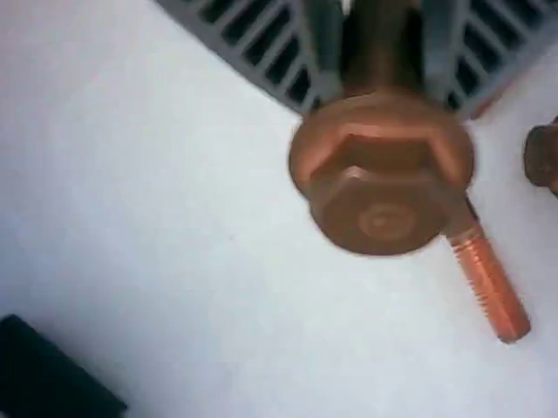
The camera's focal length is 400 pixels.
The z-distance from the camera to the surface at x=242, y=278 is 22.4 centimetres.
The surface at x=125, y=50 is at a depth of 20.7 centimetres.
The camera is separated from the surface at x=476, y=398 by 22.2 centimetres.
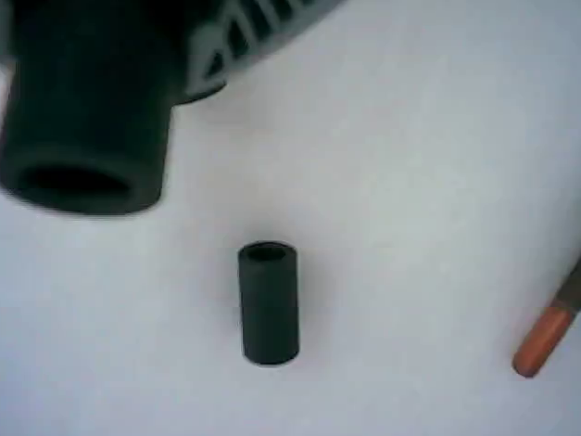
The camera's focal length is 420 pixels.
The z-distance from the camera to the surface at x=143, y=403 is 25.3 centimetres.
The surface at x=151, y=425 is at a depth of 24.7 centimetres.
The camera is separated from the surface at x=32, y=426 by 25.2 centimetres.
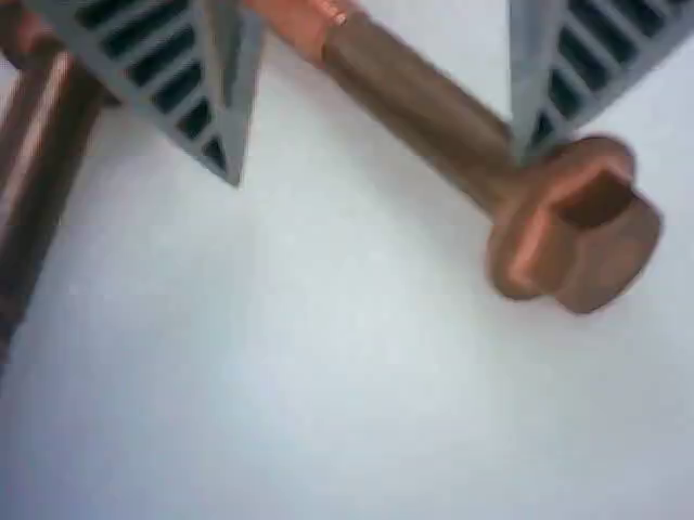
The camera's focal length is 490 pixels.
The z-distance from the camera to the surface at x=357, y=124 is 11.9 centimetres.
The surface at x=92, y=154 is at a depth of 13.2 centimetres.
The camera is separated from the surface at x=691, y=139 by 11.2 centimetres.
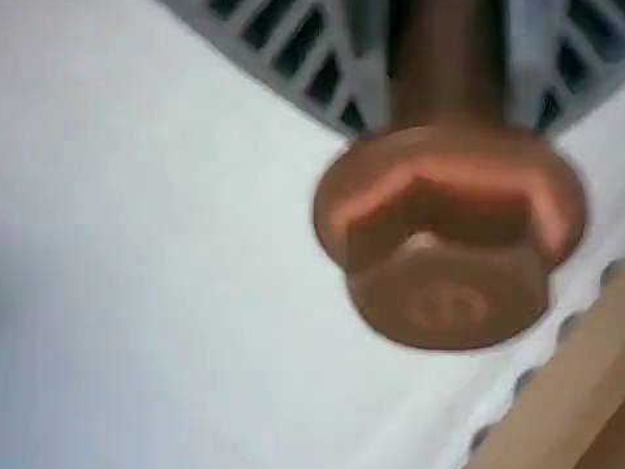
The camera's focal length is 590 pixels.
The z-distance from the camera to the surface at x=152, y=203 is 24.9 centimetres.
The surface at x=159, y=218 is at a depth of 24.9 centimetres.
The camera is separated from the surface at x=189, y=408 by 25.6 centimetres.
